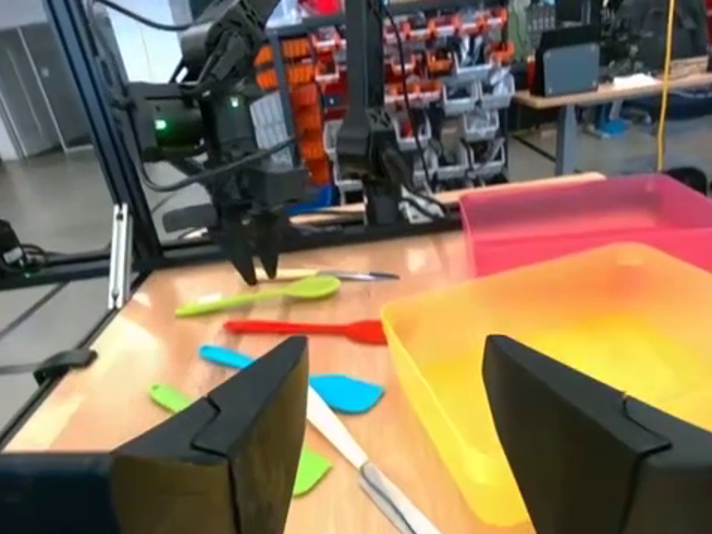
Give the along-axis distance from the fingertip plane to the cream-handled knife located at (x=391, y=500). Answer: 0.145 m.
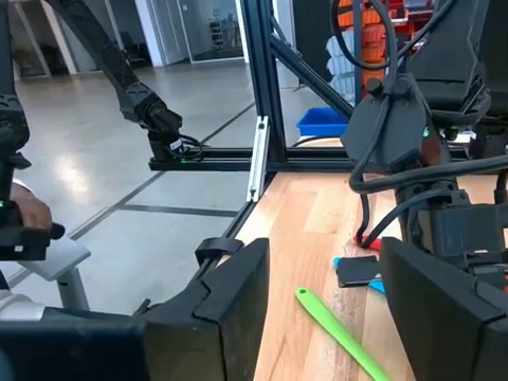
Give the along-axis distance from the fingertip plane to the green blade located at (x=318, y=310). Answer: 0.182 m.
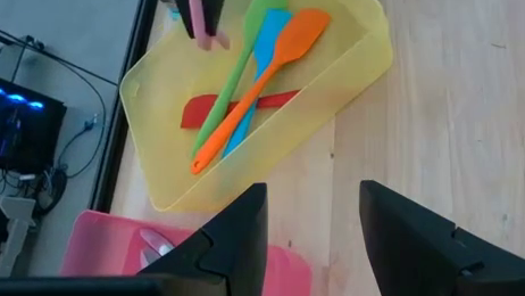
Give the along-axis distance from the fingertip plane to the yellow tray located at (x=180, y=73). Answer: 0.322 m.
